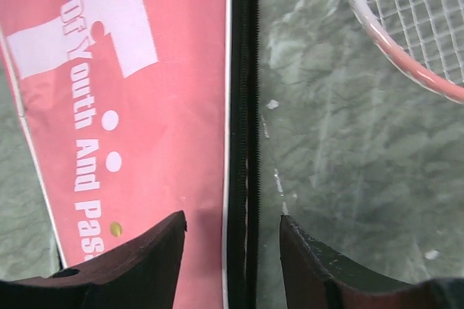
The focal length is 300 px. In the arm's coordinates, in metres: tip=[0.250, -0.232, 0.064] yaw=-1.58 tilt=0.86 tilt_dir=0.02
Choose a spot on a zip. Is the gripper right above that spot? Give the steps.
Zip: at (243, 213)
Going straight down, the gripper lands at: (235, 216)
Error right in the picture ≈ 0.005 m
Error up in the picture ≈ 0.001 m
Picture right, in the arm's axes = (cos(yaw), sin(yaw)) = (cos(-1.58), sin(-1.58)) = (-0.009, -1.000)
Picture up, in the arm's axes = (-sin(yaw), cos(yaw)) = (1.000, -0.009)
Move = error right × picture right + error up × picture up = 0.005 × (-0.009, -1.000) + 0.001 × (1.000, -0.009) = (0.001, -0.005) m
New position = tip + move = (0.250, -0.232) + (0.001, -0.005) = (0.251, -0.237) m
Distance to move = √(0.001² + (-0.005)²) = 0.005 m
Lined up (within 0.02 m)? 0.005 < 0.02, so yes
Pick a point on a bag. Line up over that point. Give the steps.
Bag: at (133, 91)
Going straight down, the gripper lands at: (235, 216)
Error right in the picture ≈ -0.057 m
Error up in the picture ≈ 0.069 m
Picture right, in the arm's axes = (cos(yaw), sin(yaw)) = (cos(-1.58), sin(-1.58)) = (-0.009, -1.000)
Picture up, in the arm's axes = (-sin(yaw), cos(yaw)) = (1.000, -0.009)
Move = error right × picture right + error up × picture up = -0.057 × (-0.009, -1.000) + 0.069 × (1.000, -0.009) = (0.070, 0.056) m
New position = tip + move = (0.250, -0.232) + (0.070, 0.056) = (0.320, -0.176) m
Distance to move = √(0.070² + 0.056²) = 0.090 m
Already lined up (within 0.02 m)? 0.090 ≥ 0.02, so no
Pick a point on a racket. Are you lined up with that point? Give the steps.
Racket: at (436, 40)
Going straight down, the gripper lands at: (235, 216)
Error right in the picture ≈ 0.123 m
Error up in the picture ≈ 0.109 m
Picture right, in the arm's axes = (cos(yaw), sin(yaw)) = (cos(-1.58), sin(-1.58)) = (-0.009, -1.000)
Picture up, in the arm's axes = (-sin(yaw), cos(yaw)) = (1.000, -0.009)
Move = error right × picture right + error up × picture up = 0.123 × (-0.009, -1.000) + 0.109 × (1.000, -0.009) = (0.108, -0.124) m
New position = tip + move = (0.250, -0.232) + (0.108, -0.124) = (0.358, -0.356) m
Distance to move = √(0.108² + (-0.124)²) = 0.164 m
Lined up (within 0.02 m)? 0.164 ≥ 0.02, so no
